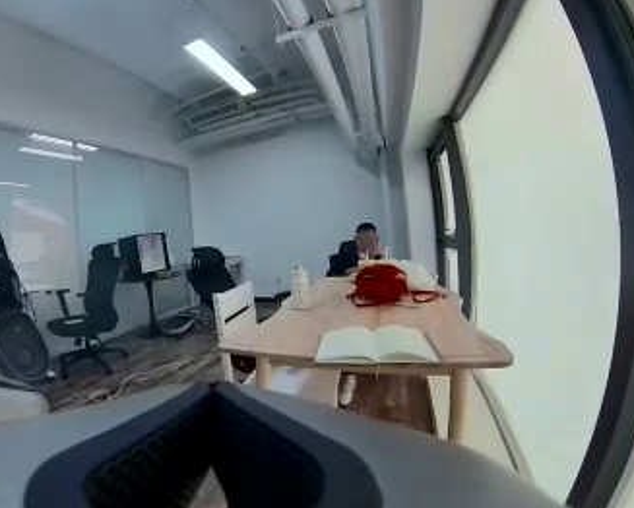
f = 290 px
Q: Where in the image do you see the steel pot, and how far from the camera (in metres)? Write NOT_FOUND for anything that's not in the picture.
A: NOT_FOUND
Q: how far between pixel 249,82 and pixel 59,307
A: 3.12 metres
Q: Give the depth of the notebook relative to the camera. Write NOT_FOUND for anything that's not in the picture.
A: 0.81 metres
